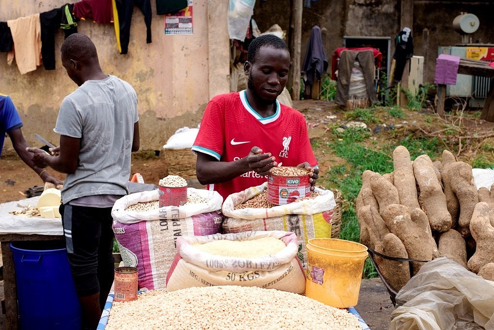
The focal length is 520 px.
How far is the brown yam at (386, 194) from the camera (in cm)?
262.9
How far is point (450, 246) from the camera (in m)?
2.453
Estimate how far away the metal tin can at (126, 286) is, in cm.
193.3
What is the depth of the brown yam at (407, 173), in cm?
275.6
